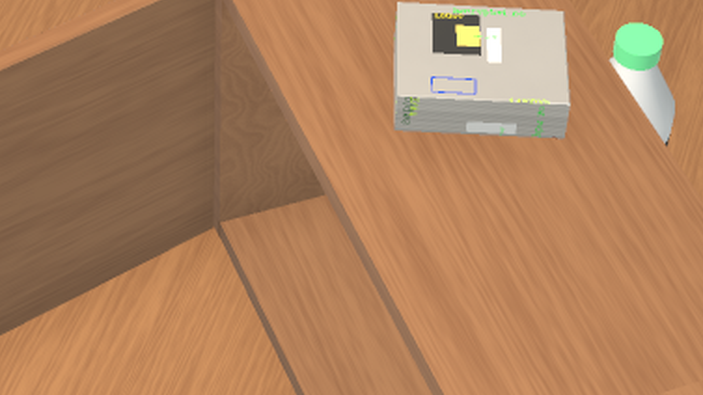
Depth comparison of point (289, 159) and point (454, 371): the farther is point (289, 159).
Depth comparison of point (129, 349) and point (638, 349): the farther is point (129, 349).
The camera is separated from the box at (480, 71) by 1.28 m.
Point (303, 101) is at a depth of 1.30 m.
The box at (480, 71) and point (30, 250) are 0.33 m apart.
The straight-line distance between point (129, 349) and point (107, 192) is 0.10 m.
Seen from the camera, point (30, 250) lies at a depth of 1.43 m.
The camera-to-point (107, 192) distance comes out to 1.44 m.
